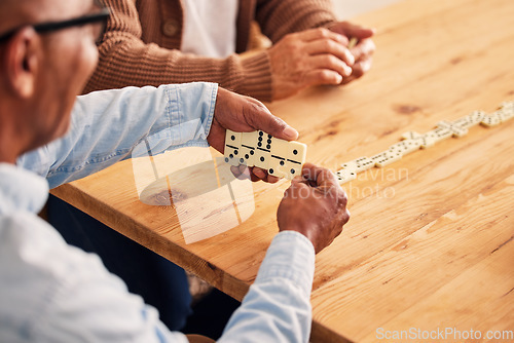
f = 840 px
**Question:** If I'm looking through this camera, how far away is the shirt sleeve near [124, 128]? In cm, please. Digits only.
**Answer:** 108

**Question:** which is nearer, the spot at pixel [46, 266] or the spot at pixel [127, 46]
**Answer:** spot at pixel [46, 266]

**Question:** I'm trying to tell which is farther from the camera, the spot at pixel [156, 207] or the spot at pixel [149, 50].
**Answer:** spot at pixel [149, 50]

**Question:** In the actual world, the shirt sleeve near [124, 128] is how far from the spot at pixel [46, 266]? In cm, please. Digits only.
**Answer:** 34

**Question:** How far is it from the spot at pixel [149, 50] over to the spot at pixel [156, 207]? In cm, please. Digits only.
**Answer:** 36

